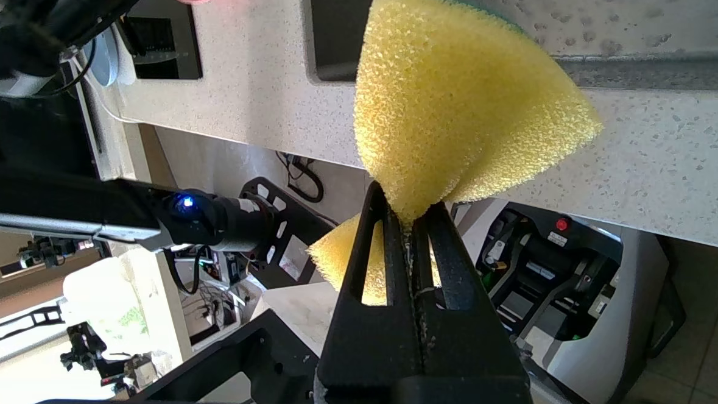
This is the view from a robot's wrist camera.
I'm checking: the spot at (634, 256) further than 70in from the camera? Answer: no
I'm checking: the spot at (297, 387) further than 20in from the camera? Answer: no
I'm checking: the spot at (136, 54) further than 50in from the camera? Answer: no
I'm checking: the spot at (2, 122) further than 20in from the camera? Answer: yes
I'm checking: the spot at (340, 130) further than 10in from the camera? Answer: yes
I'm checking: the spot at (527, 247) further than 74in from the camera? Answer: no
